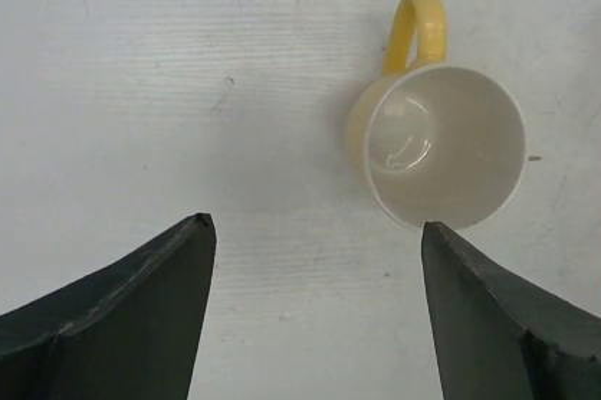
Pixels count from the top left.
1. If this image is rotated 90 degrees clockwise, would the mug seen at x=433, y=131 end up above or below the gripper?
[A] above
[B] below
B
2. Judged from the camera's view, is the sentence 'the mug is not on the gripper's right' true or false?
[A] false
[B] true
A
